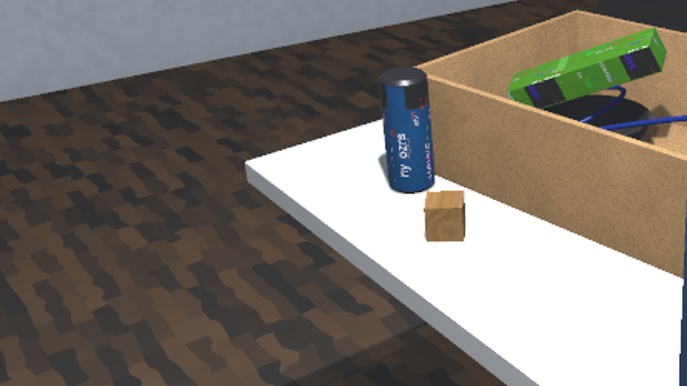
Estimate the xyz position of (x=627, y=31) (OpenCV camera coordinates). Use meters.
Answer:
(0.356, -0.203, 1.167)

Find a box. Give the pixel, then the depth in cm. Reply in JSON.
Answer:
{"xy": [590, 71], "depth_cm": 105.6}

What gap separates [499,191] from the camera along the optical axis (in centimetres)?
102.2

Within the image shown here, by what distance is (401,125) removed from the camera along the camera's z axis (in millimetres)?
1032

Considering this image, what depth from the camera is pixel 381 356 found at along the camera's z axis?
202.2 centimetres

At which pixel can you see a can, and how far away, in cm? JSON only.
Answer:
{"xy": [407, 129], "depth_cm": 103.3}

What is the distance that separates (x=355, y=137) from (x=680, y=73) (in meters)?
0.41

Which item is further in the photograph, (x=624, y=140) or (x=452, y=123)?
(x=452, y=123)

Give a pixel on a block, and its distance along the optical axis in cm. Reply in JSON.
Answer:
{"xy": [444, 216], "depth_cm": 95.2}

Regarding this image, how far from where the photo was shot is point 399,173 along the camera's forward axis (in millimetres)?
1060

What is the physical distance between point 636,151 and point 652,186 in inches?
1.38

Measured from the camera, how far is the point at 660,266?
0.87 m

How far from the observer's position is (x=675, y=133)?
113.2 cm

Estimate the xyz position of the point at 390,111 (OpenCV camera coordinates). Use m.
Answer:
(0.051, -0.088, 1.030)

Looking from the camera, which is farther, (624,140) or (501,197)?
(501,197)

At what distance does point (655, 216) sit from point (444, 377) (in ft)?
3.73

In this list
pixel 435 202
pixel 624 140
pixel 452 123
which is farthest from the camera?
pixel 452 123

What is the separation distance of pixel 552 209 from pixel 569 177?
0.05m

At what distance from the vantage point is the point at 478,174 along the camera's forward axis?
1.04 metres

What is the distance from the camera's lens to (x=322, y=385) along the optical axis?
1.96 metres
